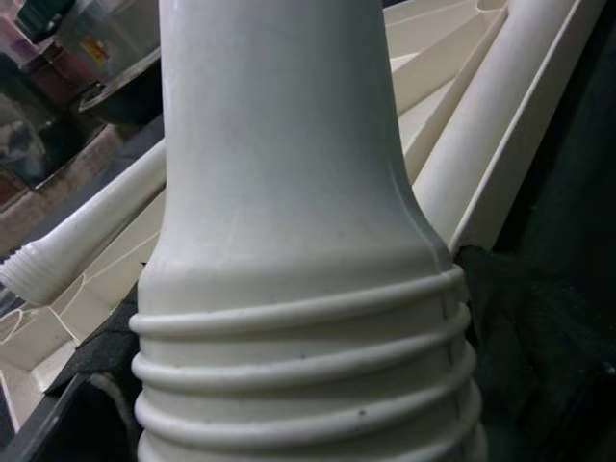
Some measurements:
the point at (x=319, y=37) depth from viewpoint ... 6.1 centimetres
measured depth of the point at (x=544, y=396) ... 6.3 centimetres
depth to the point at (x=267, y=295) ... 5.5 centimetres
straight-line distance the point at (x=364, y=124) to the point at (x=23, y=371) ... 36.2 centimetres
